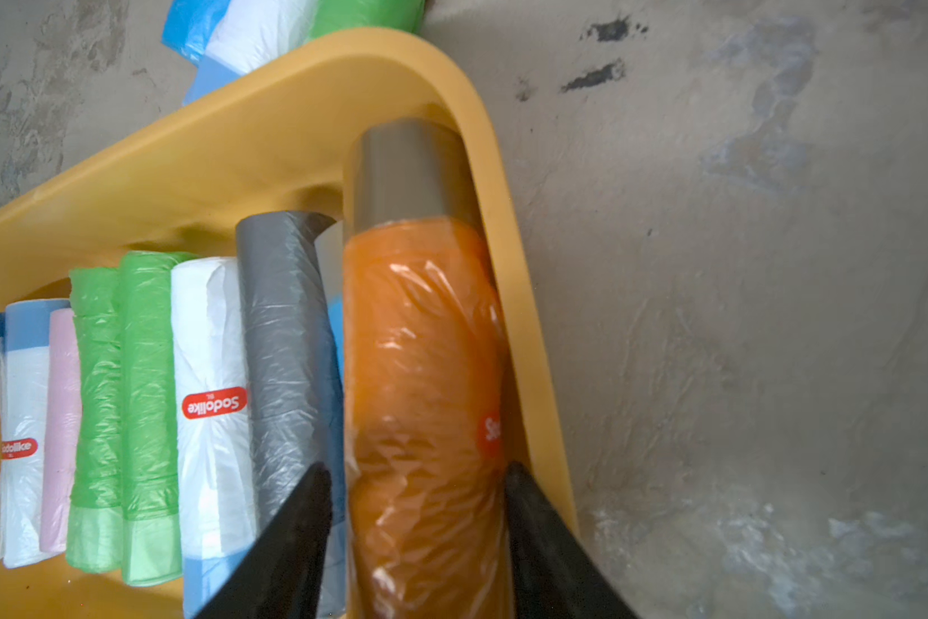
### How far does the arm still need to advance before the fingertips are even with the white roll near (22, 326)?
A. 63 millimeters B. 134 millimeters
B

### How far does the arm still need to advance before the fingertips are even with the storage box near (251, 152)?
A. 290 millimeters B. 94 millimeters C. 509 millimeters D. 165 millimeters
B

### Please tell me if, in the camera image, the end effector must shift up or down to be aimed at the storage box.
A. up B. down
A

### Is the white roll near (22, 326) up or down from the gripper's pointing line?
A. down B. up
A

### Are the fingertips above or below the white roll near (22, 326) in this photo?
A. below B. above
A

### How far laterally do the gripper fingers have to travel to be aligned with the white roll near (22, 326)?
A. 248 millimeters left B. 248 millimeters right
A

